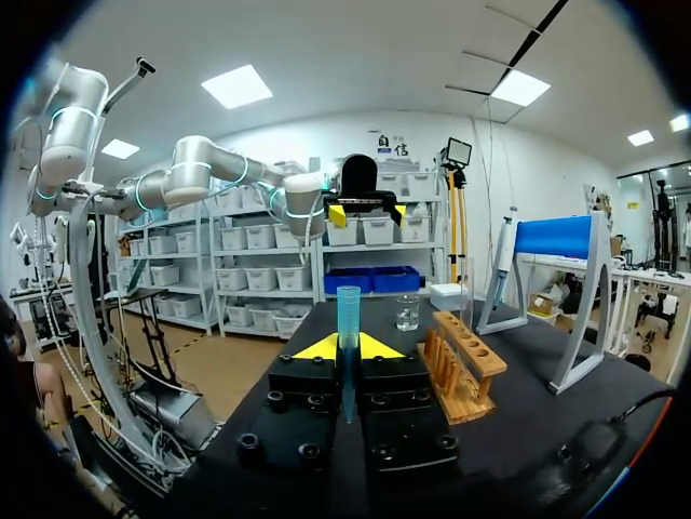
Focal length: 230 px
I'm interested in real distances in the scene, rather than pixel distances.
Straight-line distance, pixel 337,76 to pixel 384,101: 71.3 centimetres.
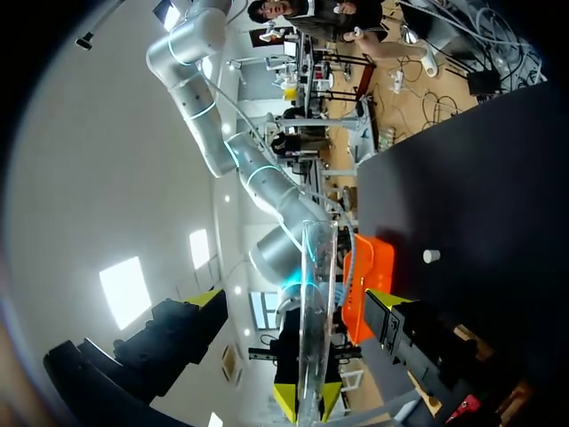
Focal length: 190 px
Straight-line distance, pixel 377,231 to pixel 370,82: 212.6 centimetres.
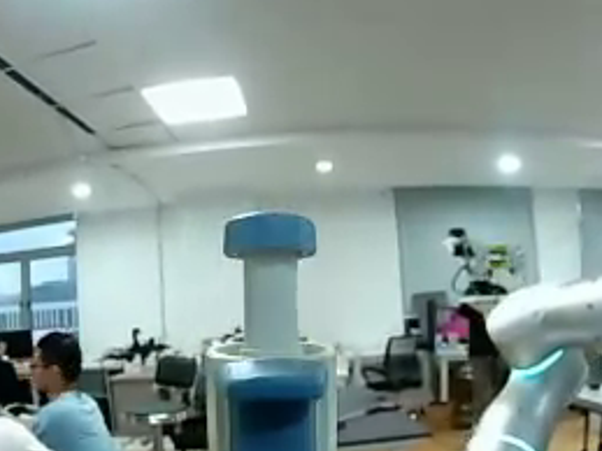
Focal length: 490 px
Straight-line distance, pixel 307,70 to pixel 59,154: 221.6 centimetres.
